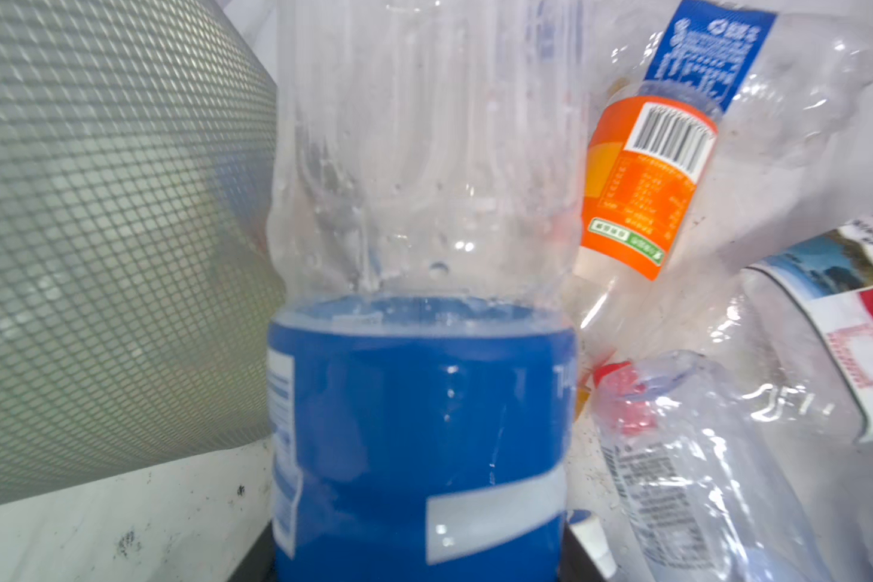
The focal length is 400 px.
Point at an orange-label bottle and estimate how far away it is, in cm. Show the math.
Position in the image: (653, 140)
Endpoints: (606, 254), (670, 99)
Size in the image = √((670 - 606)² + (254 - 99)²) = 168 px
Real size ≈ 7.6 cm
Depth = focal length · real size / size in the image = 400 · 7.6 / 168 = 18.1 cm
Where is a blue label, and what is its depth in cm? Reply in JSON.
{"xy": [713, 37], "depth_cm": 19.1}
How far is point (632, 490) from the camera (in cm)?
14.8
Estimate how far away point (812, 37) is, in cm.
17.8
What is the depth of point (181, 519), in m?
0.28
